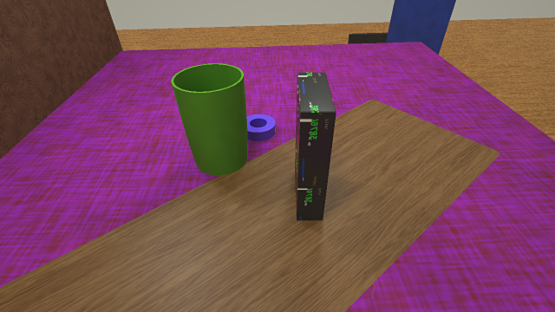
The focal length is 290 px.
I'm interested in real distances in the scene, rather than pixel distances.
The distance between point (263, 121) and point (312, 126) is 270mm.
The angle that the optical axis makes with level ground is 38°.
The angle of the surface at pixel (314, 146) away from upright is 0°.
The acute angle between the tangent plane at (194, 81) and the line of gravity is 1°.
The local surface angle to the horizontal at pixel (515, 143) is 0°.
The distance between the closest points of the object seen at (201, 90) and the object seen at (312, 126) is 76mm.
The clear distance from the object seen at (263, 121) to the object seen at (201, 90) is 22mm.
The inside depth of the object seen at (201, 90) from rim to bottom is 137mm.
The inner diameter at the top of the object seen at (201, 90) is 91mm.
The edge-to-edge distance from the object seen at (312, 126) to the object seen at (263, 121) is 100mm.
